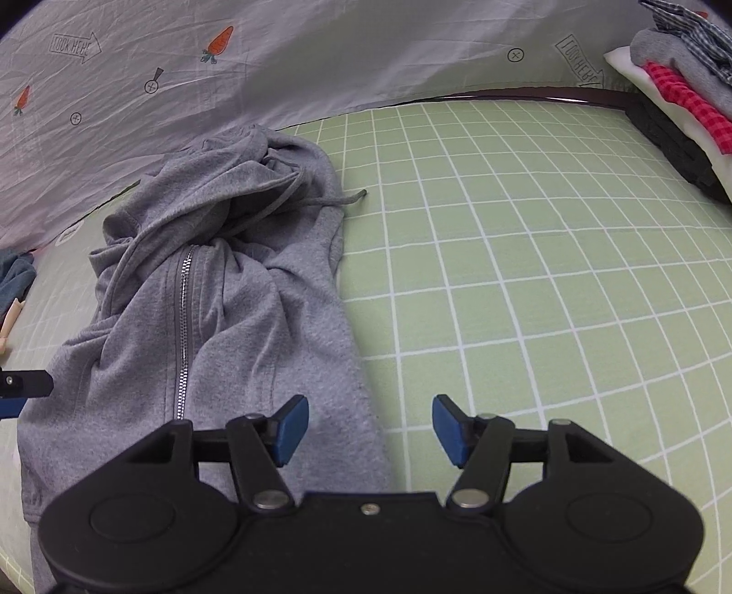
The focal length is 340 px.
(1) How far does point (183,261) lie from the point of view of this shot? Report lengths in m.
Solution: ~0.20 m
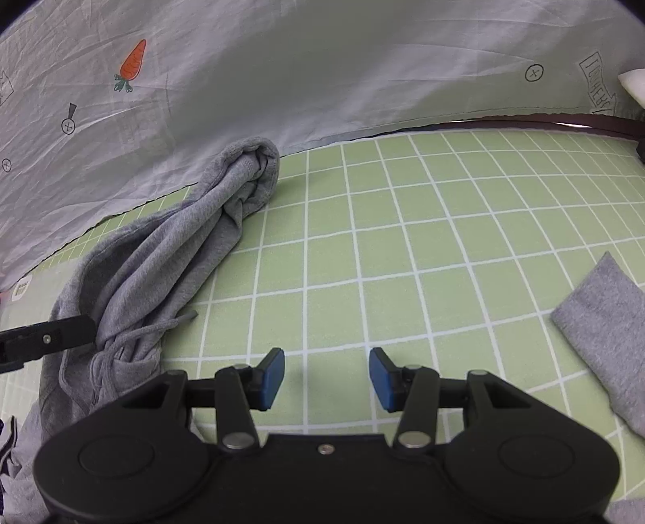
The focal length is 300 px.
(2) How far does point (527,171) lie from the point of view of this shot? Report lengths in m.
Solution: ~0.24 m
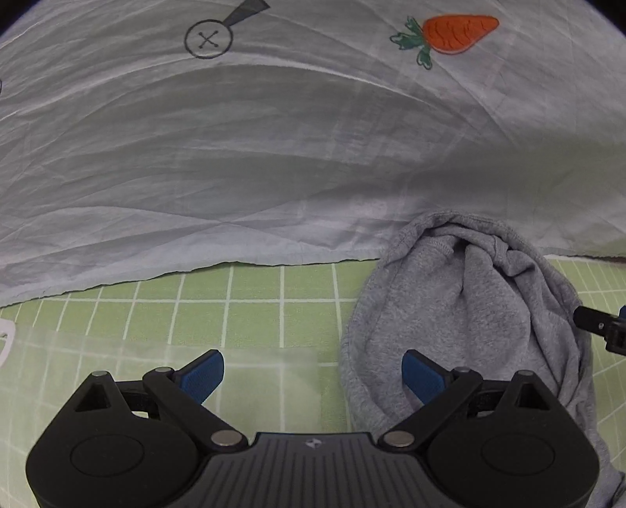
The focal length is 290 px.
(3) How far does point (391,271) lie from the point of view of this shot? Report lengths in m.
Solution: ~0.20 m
